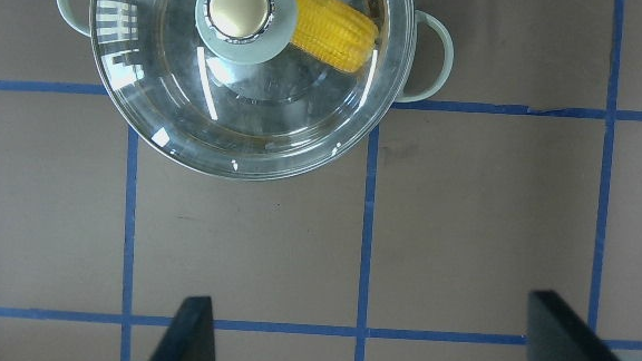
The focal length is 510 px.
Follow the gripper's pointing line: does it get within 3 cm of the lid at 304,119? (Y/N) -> N.
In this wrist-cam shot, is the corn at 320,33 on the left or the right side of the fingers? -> Left.
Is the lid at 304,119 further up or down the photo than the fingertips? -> Up.
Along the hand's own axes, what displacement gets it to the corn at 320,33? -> Left 19 mm / up 99 mm / forward 271 mm.
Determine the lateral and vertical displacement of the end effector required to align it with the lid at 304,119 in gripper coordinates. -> Left 33 mm / up 27 mm.
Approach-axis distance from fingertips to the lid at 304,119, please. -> 285 mm.
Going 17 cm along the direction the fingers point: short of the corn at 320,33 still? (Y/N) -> Y.
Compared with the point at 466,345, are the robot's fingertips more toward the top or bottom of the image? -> Top.
